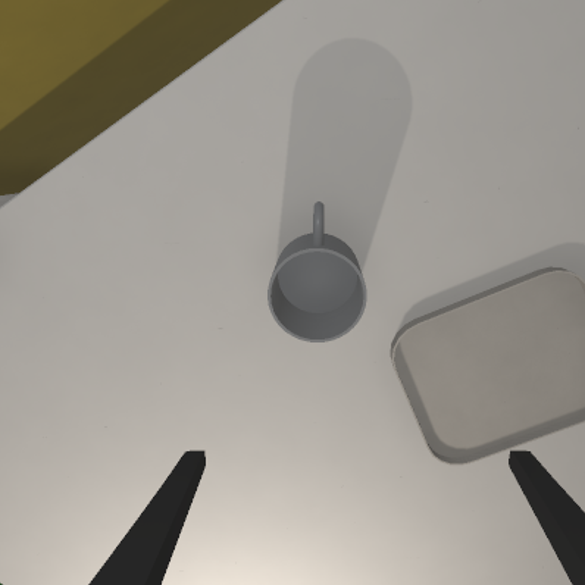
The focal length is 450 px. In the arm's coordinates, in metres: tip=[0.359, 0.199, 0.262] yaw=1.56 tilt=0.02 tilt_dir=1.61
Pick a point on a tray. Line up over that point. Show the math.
Tray: at (504, 366)
Going straight down, the gripper lands at: (332, 251)
Offset right in the picture ≈ 0.203 m
Offset up in the picture ≈ -0.137 m
Picture right, in the arm's axes = (cos(yaw), sin(yaw)) = (cos(1.56), sin(1.56)) = (0.011, 1.000)
Picture up, in the arm's axes = (-sin(yaw), cos(yaw)) = (-1.000, 0.011)
Move = offset right × picture right + offset up × picture up = 0.203 × (0.011, 1.000) + (-0.137) × (-1.000, 0.011) = (0.139, 0.201) m
Goal = tip + move = (0.359, 0.199) + (0.139, 0.201) = (0.498, 0.400) m
Distance to move = √(0.139² + 0.201²) = 0.244 m
Lined up before moving (within 0.02 m)? 0.244 ≥ 0.02, so no
